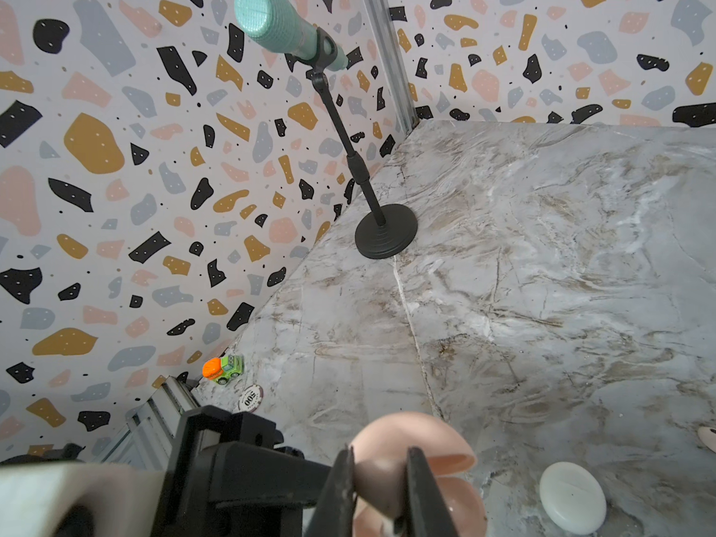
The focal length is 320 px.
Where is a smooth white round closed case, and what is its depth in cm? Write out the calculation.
Location: (573, 504)
Edges: (551, 519), (593, 477)
Size in pixels = sqrt((593 - 551)^2 + (519 - 477)^2) = 59 px
Actual size: about 5.0 cm
Depth = focal length * actual size / size in pixels = 320 * 5.0 / 59 = 27.1 cm
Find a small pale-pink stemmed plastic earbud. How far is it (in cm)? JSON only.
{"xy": [378, 485], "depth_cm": 7.7}
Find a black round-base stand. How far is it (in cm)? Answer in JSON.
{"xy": [385, 230], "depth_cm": 55.6}
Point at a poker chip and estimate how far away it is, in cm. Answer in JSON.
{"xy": [250, 397], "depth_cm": 47.1}
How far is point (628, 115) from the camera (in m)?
0.534
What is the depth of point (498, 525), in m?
0.292
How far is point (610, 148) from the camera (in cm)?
50.7
